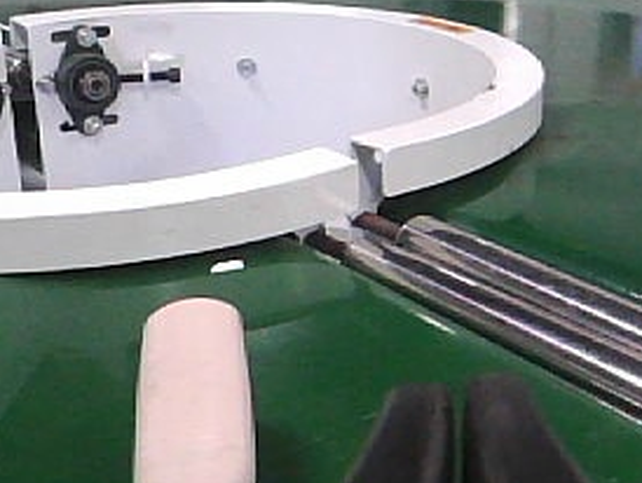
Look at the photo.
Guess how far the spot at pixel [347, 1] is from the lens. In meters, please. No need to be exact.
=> 1.47 meters
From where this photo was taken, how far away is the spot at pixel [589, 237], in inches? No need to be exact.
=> 27 inches
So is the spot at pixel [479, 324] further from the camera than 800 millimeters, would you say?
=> Nope
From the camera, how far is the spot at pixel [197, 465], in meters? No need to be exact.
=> 0.36 meters
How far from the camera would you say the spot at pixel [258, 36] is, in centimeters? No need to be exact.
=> 117 centimeters
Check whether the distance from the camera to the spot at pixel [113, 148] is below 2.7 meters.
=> Yep
